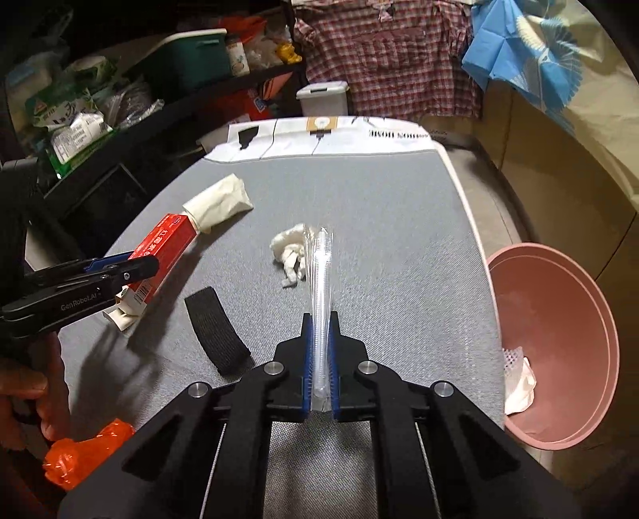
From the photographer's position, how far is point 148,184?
47.5 cm

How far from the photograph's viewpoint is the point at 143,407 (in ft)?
0.44

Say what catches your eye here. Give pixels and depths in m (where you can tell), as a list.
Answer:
- clear plastic straw wrapper (320, 280)
- cluttered black shelf (100, 132)
- crumpled white tissue (290, 250): 0.207 m
- orange plastic scrap (88, 455)
- black strip (216, 329): 0.144 m
- white lidded bin (324, 98): 0.789 m

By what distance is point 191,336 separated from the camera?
7.01 inches

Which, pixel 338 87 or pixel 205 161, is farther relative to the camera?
pixel 338 87

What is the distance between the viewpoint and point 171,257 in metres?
0.20

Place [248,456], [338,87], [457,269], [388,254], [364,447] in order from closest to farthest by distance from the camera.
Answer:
[248,456] < [364,447] < [457,269] < [388,254] < [338,87]

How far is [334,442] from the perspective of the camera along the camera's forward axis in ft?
0.38

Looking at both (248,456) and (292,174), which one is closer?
(248,456)

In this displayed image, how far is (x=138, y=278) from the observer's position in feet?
0.51

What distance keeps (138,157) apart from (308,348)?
0.61 m

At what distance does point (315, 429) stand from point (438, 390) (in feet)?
0.30

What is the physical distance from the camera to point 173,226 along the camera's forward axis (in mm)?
203

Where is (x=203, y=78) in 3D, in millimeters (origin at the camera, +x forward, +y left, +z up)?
(421, 281, 444)

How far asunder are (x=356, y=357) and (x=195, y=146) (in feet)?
2.08

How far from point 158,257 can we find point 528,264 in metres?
0.42

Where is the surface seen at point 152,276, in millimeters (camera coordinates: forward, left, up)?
(171, 139, -12)

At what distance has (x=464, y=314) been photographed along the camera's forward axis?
14.8 cm
